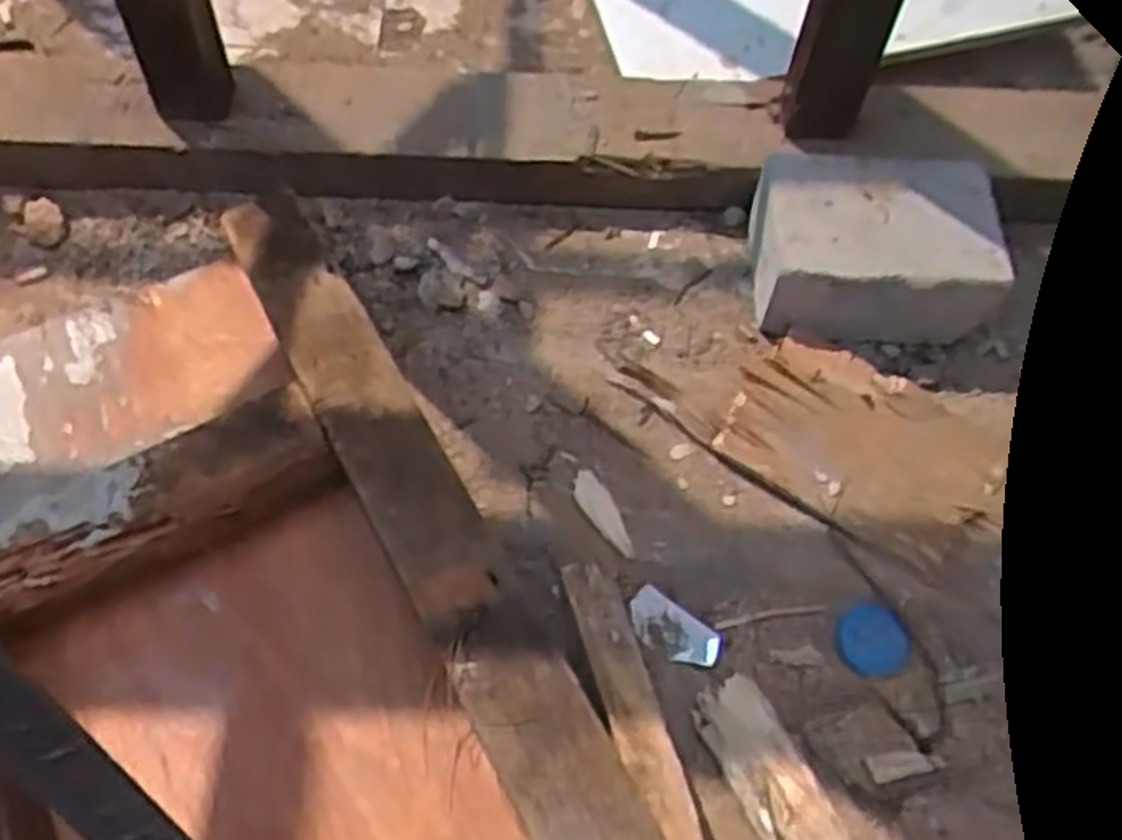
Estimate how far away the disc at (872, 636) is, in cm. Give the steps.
Endpoints: (871, 602), (871, 679)
Physical size ≈ 5.9 cm
Apparent size = 679 - 602 = 77 px
Focal length ≈ 1000 px
Depth = focal length × physical size / apparent size = 1000 × 5.9 / 77 = 76.6 cm
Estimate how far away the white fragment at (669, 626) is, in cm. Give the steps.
Endpoints: (630, 601), (716, 664)
Physical size ≈ 8.2 cm
Apparent size = √((716 - 630)² + (664 - 601)²) = 107 px
Depth = focal length × physical size / apparent size = 1000 × 8.2 / 107 = 76.6 cm
